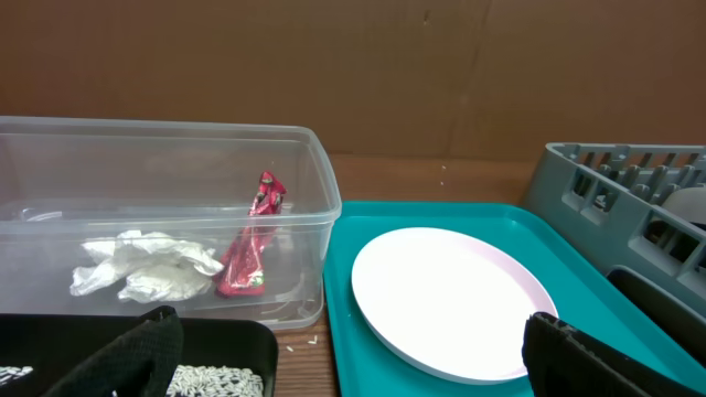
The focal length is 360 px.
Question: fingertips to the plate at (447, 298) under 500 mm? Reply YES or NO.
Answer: YES

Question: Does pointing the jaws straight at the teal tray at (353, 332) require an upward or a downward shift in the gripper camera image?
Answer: down

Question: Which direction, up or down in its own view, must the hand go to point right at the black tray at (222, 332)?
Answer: down

